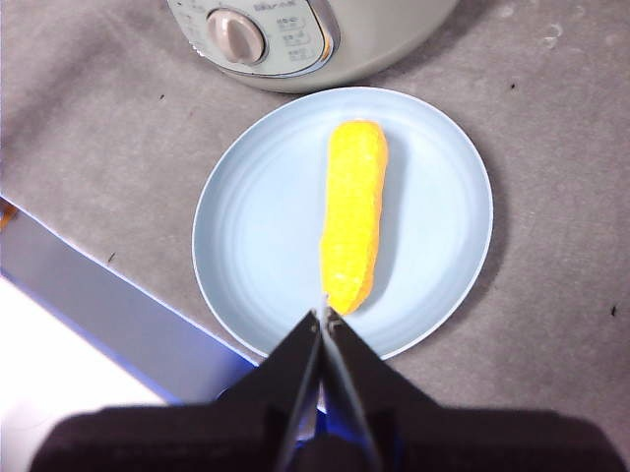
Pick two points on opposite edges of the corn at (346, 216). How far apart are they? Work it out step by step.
Physical span: about 3.3 cm
Edge pixels: (326, 215), (378, 219)
Apparent span = sqrt((378 - 326)^2 + (219 - 215)^2) = 52 px
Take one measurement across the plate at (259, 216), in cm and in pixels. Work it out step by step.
Physical span: about 19.9 cm
Edge pixels: (194, 219), (492, 224)
Apparent span = sqrt((492 - 194)^2 + (224 - 219)^2) = 298 px
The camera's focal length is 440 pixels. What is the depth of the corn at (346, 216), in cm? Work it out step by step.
Distance = focal length * physical span / apparent span = 440 * 3.3 / 52 = 27.9 cm
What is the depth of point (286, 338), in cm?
10.8
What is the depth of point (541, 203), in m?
0.281
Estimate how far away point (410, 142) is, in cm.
31.4
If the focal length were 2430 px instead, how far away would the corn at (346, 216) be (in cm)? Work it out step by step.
Distance = focal length * physical span / apparent span = 2430 * 3.3 / 52 = 154.2 cm
